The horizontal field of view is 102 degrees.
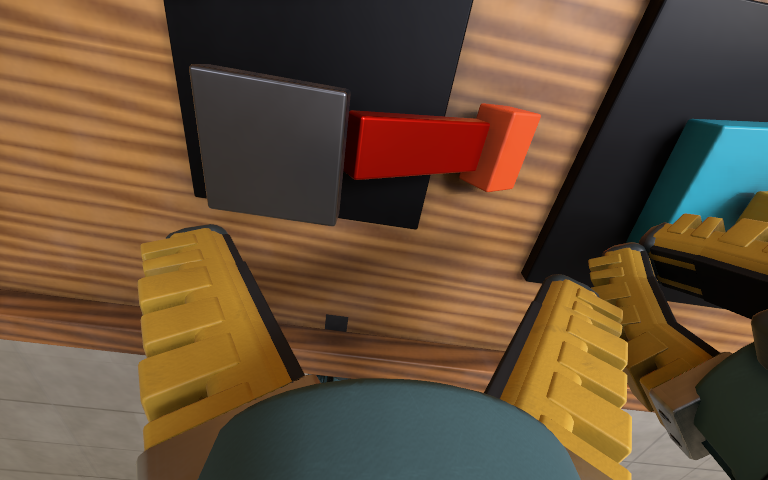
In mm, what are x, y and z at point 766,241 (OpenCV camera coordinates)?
(153, 1, 124)

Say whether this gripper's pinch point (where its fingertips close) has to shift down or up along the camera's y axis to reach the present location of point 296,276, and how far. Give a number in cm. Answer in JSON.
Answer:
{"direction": "down", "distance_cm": 2.2}

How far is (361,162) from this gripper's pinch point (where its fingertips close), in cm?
8.6

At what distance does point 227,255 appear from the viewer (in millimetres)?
92

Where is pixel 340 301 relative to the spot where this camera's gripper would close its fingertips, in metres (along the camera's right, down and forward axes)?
(-0.050, 0.052, 0.231)

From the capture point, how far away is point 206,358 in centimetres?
6.0

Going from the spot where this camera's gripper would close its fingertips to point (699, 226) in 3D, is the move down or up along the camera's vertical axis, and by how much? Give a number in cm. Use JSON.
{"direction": "up", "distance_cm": 2.3}

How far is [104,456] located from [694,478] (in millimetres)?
4036

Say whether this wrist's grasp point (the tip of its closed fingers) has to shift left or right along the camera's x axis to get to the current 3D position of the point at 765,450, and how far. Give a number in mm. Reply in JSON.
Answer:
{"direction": "right", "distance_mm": 99}

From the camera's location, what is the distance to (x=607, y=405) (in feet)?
0.216

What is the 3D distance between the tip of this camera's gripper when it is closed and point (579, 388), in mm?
66

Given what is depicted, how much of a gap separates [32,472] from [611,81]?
12.411 ft

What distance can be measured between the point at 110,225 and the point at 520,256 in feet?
1.334

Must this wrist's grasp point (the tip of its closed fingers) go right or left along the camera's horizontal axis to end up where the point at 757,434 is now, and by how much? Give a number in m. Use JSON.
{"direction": "right", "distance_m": 0.099}

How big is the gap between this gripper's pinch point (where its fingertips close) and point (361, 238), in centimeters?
19.2

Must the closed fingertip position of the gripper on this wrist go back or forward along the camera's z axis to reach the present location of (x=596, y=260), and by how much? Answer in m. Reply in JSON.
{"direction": "forward", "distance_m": 0.041}

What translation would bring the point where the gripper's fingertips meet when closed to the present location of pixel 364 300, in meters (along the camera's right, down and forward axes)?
(-0.023, 0.051, 0.230)

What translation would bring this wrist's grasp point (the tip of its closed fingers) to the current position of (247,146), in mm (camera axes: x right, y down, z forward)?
(-68, -63, 34)

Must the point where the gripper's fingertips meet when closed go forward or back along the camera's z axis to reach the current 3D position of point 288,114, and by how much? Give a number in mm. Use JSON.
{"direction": "forward", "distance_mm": 27}

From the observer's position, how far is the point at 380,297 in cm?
34.4
